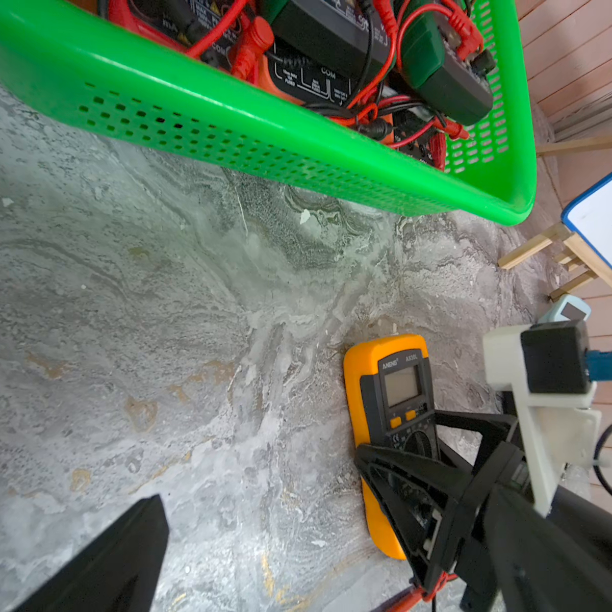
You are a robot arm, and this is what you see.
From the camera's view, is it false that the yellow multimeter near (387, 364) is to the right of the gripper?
no

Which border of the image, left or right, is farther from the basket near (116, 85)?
right

